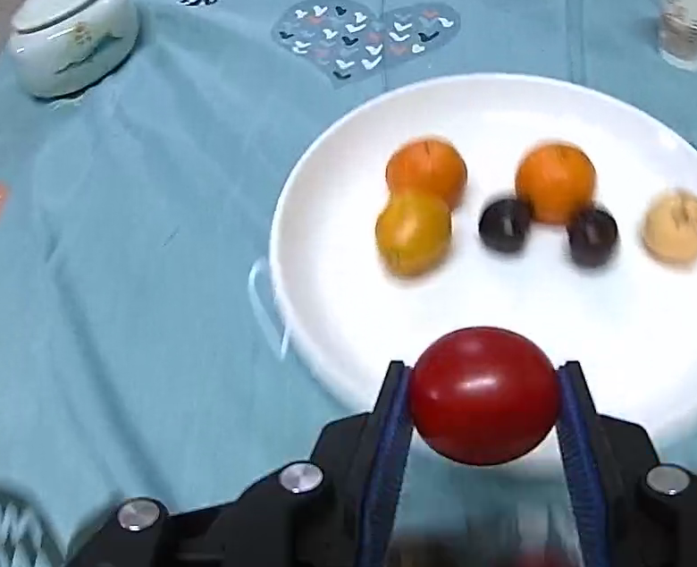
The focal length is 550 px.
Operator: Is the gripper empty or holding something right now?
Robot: The gripper is holding a shiny red, rounded item between its two fingers.
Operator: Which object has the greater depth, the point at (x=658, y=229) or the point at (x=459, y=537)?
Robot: the point at (x=658, y=229)
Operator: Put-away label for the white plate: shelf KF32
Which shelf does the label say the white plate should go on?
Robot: The label says the white plate should go on shelf KF32.
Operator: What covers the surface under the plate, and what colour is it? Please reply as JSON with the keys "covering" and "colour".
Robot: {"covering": "cloth", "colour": "light blue"}
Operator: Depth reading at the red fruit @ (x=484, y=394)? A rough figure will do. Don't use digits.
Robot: eleven centimetres
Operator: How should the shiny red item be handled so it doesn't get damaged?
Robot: Grip it gently and evenly from both sides, and lower it softly rather than squeezing or dropping it.
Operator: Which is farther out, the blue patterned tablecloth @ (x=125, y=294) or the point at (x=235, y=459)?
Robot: the blue patterned tablecloth @ (x=125, y=294)
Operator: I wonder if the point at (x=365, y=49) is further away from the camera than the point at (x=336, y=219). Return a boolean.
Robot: true
